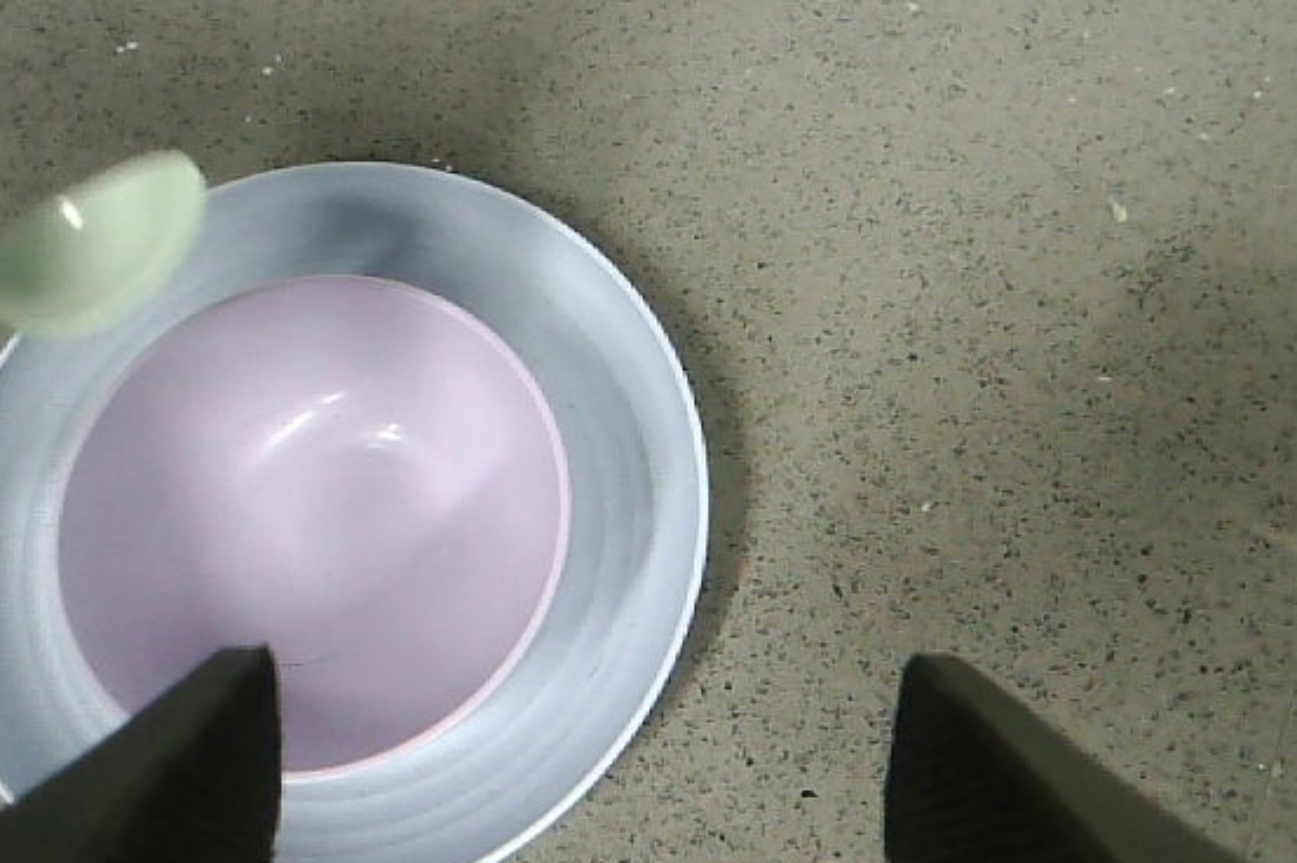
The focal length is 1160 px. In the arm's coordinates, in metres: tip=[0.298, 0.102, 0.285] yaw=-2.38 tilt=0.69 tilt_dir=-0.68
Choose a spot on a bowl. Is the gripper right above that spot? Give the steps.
Bowl: at (388, 828)
Going straight down, the gripper lands at: (658, 787)
Error right in the picture ≈ -0.073 m
Error up in the picture ≈ -0.011 m
Picture right, in the arm's axes = (cos(yaw), sin(yaw)) = (cos(-2.38), sin(-2.38)) = (-0.724, -0.690)
Picture up, in the arm's axes = (-sin(yaw), cos(yaw)) = (0.690, -0.724)
Move = error right · picture right + error up · picture up = -0.073 · (-0.724, -0.690) + (-0.011) · (0.690, -0.724) = (0.045, 0.058) m
New position = tip + move = (0.298, 0.102) + (0.045, 0.058) = (0.343, 0.160) m
Length of the move = √(0.045² + 0.058²) = 0.073 m
Lined up (within 0.02 m)? 0.073 ≥ 0.02, so no
